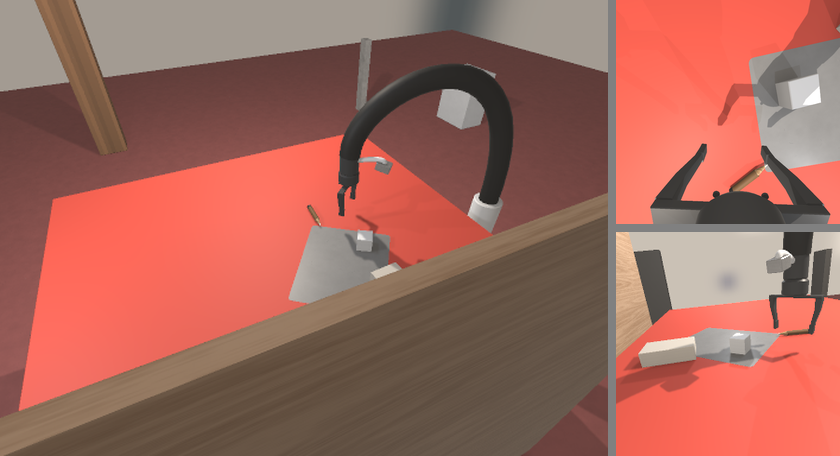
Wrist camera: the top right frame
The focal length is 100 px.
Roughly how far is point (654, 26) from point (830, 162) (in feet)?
1.429

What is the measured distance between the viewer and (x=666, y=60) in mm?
181

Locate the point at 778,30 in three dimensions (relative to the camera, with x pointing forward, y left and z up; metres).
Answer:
(0.170, -0.086, 0.138)

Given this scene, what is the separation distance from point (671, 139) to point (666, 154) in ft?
0.125

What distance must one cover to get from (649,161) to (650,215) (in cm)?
15.8

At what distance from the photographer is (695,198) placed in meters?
0.241

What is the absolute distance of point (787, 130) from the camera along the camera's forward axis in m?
0.204

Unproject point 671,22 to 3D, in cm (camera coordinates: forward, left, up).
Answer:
(16.9, 9.5, 15.2)

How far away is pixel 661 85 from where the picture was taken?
190 millimetres

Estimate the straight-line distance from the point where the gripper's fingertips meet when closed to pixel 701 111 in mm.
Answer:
94

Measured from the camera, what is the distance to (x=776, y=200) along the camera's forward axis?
0.786ft

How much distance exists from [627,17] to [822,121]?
402mm

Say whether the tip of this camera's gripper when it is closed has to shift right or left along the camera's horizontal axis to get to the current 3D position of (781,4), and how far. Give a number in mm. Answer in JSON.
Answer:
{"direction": "right", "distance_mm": 77}

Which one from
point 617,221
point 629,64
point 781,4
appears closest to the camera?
point 781,4

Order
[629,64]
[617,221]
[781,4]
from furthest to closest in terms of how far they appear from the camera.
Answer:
1. [617,221]
2. [629,64]
3. [781,4]

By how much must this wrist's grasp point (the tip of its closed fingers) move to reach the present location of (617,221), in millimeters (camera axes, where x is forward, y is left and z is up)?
(96, 296, -223)

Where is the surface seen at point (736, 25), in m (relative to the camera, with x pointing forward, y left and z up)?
(0.169, -0.015, 0.146)

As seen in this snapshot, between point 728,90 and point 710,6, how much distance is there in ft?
0.454

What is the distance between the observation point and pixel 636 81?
0.189 meters

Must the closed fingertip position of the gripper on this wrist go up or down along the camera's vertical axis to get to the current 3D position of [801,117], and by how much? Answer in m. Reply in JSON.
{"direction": "up", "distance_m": 0.049}

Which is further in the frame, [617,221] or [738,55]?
[617,221]

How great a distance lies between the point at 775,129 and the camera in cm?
20.4

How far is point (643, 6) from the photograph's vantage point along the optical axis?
0.165 metres

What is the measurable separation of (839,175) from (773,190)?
0.487ft

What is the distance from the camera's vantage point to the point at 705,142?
0.695 ft

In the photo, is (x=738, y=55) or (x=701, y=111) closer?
(x=738, y=55)
